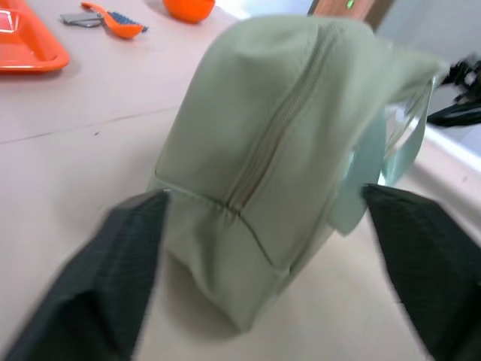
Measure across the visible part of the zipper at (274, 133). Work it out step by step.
Real size ~ 8.0 cm
Endpoints: (233, 210), (330, 31)
Apparent size = sqrt((330 - 233)**2 + (210 - 31)**2) = 204 px
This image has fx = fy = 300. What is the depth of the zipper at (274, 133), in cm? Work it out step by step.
Depth = focal length * real size / apparent size = 300 * 8.0 / 204 = 11.8 cm
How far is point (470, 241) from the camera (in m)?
0.064
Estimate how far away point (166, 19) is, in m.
0.543
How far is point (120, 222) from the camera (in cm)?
7.3
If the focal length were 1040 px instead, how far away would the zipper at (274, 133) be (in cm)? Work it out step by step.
Depth = focal length * real size / apparent size = 1040 * 8.0 / 204 = 40.8 cm
